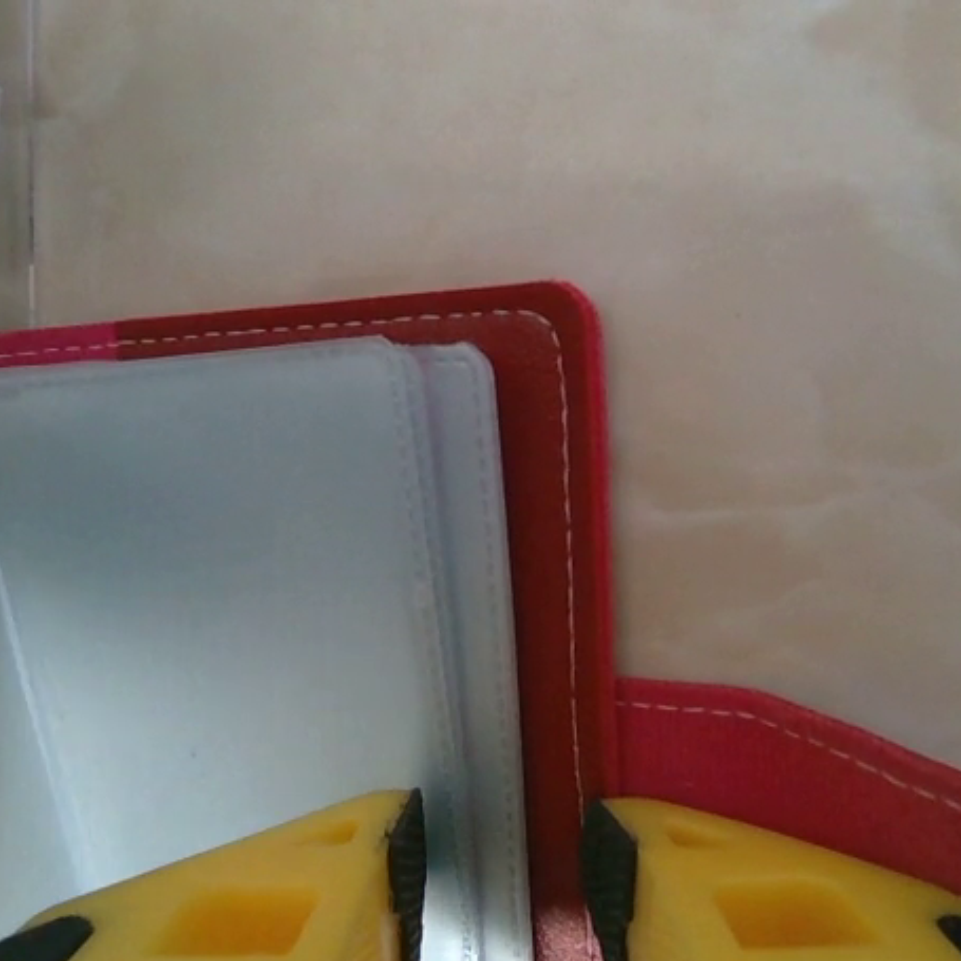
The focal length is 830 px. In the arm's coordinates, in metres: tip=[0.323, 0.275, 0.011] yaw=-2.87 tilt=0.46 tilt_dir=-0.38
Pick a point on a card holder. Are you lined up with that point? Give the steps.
Card holder: pixel (575, 531)
Where the gripper would land: (517, 829)
Error right in the image: about 0.006 m
Error up in the image: about 0.035 m
Image right, in the arm's axes = (cos(yaw), sin(yaw)) = (cos(-2.87), sin(-2.87)) = (-0.963, -0.268)
Image up, in the arm's axes = (-sin(yaw), cos(yaw)) = (0.268, -0.963)
Move = error right * image right + error up * image up = 0.006 * (-0.963, -0.268) + 0.035 * (0.268, -0.963) = (0.004, -0.035) m
Goal = tip + move = (0.323, 0.275) + (0.004, -0.035) = (0.327, 0.240) m
Length of the move = sqrt(0.004^2 + (-0.035)^2) = 0.035 m
Lined up (within 0.02 m)? 0.035 >= 0.02, so no
